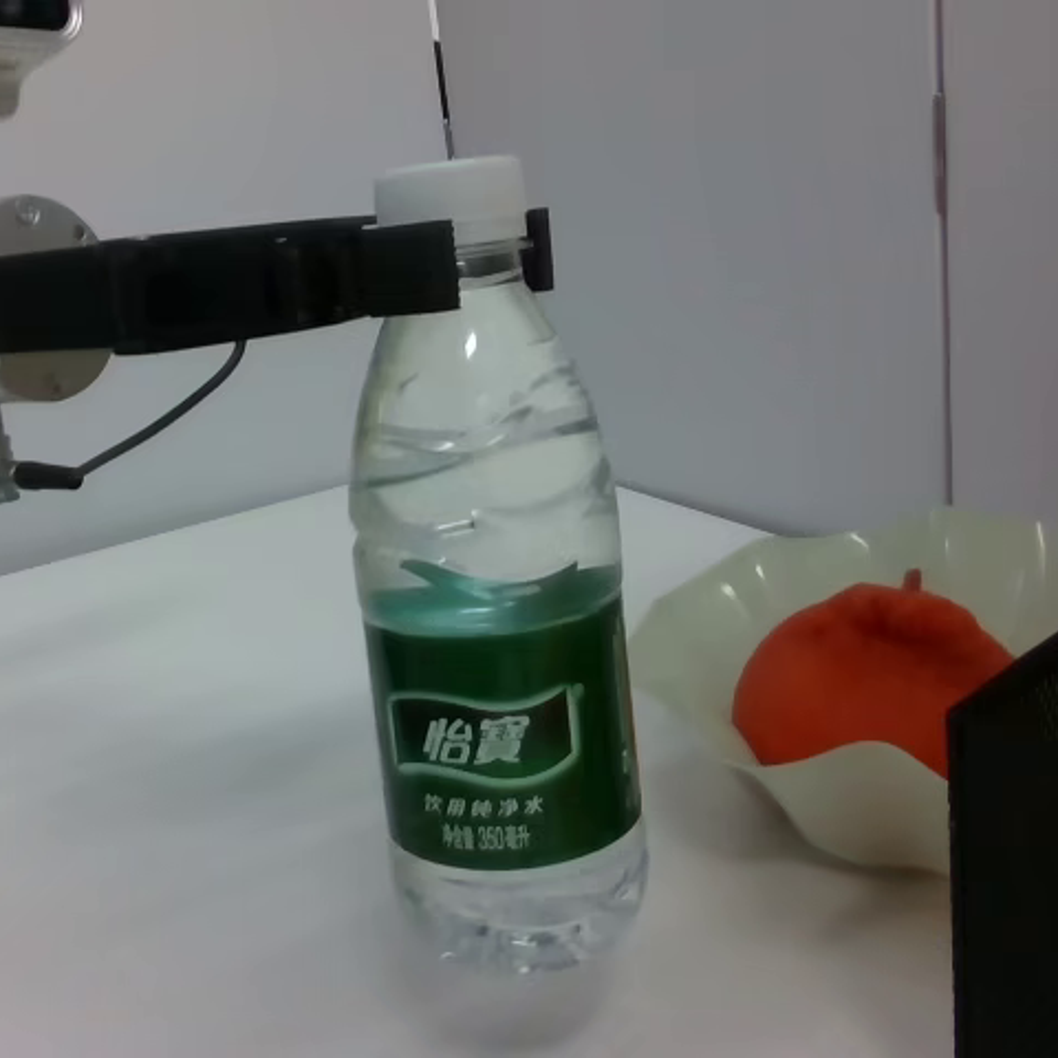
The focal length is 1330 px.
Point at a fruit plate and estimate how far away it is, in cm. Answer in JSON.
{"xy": [865, 803], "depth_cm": 36.8}
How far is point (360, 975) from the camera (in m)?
0.395
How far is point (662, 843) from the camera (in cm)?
44.0
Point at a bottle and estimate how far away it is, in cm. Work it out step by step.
Pixel: (488, 556)
Opposite edges: (449, 163), (529, 971)
Apparent size = √((529 − 449)² + (971 − 163)²) = 812 px
Actual size ≈ 19.0 cm
Distance from the camera = focal length × actual size / apparent size = 1330 × 19.0 / 812 = 31.1 cm
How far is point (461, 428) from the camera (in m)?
0.290
